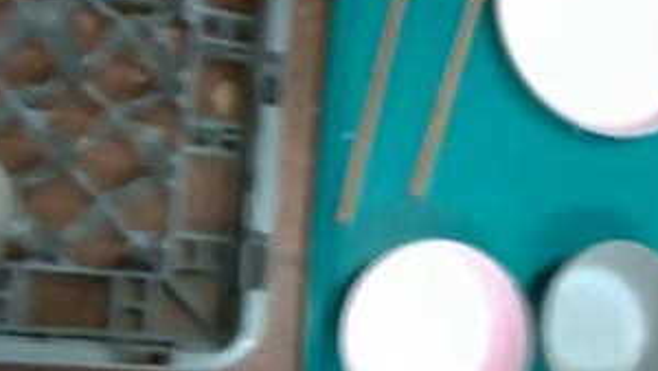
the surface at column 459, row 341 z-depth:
17.8 in
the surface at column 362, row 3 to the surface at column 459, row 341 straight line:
9.5 in
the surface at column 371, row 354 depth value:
16.9 in
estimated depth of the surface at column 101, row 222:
17.7 in
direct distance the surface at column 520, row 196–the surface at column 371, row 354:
6.5 in
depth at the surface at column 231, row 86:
18.9 in
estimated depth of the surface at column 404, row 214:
19.1 in
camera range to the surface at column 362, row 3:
20.1 in
